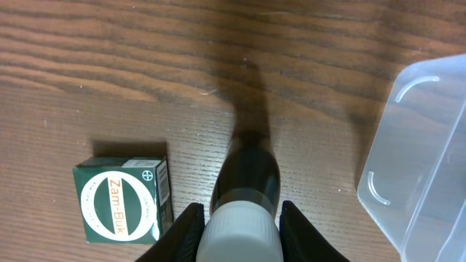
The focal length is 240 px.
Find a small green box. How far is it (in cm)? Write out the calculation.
Location: (121, 183)
Edges: (79, 200), (170, 200)
Apparent size = 170 - 79 = 91 px
Physical size ~ 6.5 cm
Distance = focal length * physical size / apparent size = 240 * 6.5 / 91 = 17.1 cm
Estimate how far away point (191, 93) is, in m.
0.18
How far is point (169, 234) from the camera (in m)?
0.07
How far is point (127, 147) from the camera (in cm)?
18.8
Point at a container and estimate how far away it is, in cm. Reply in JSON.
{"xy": [411, 188], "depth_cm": 18.0}
